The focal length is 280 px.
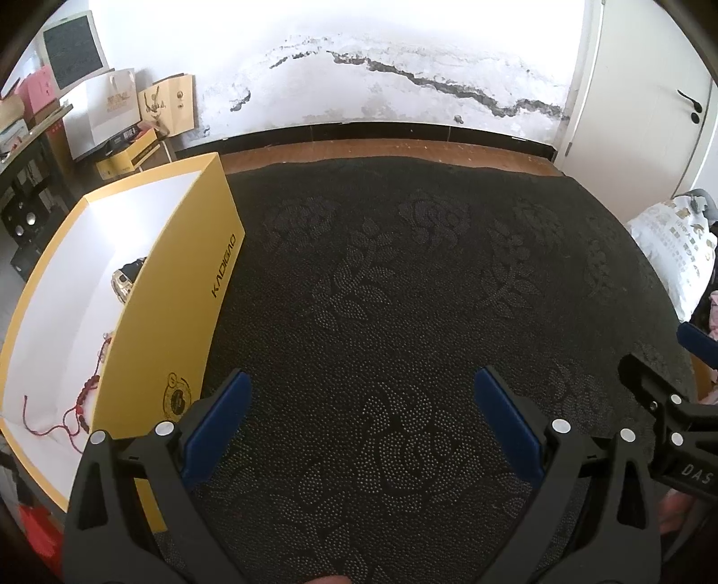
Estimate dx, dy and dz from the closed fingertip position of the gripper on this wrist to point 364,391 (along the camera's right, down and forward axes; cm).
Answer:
(0.3, 4.0, 6.7)

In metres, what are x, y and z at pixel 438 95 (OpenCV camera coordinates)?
(0.429, -1.076, 1.189)

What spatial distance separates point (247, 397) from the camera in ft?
0.342

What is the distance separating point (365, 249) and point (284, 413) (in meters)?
0.176

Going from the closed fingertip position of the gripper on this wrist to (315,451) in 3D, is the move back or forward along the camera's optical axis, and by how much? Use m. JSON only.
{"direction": "forward", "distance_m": 0.041}

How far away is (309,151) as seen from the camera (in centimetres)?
132.0

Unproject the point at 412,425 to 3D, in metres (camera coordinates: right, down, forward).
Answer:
(0.038, 0.098, 0.183)

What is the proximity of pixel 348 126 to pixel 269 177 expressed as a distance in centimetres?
121.8

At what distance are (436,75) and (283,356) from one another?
1562 mm

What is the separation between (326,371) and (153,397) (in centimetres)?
13.1

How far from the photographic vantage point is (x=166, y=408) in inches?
5.54

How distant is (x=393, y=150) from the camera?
132.1 centimetres

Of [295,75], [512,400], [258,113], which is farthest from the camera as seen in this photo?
[258,113]

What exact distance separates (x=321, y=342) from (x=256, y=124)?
152.8 centimetres

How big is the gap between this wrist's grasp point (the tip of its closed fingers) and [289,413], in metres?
0.096

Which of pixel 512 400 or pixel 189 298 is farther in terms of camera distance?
pixel 189 298

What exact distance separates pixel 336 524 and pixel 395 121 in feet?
5.375

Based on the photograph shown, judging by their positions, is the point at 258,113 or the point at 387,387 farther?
the point at 258,113

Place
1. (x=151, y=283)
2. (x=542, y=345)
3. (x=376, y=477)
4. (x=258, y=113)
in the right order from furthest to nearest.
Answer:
(x=258, y=113) → (x=542, y=345) → (x=376, y=477) → (x=151, y=283)

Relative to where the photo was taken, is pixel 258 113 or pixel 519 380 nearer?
pixel 519 380

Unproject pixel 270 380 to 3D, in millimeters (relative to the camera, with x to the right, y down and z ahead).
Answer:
(-71, 70, 202)

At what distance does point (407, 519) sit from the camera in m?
0.140

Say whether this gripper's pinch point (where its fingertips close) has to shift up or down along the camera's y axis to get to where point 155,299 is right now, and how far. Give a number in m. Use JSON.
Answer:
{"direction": "up", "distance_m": 0.029}

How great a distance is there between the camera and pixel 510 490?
14.5 centimetres

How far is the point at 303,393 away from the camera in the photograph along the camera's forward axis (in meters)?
0.197

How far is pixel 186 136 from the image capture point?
122.3 centimetres

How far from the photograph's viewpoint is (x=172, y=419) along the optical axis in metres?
0.144
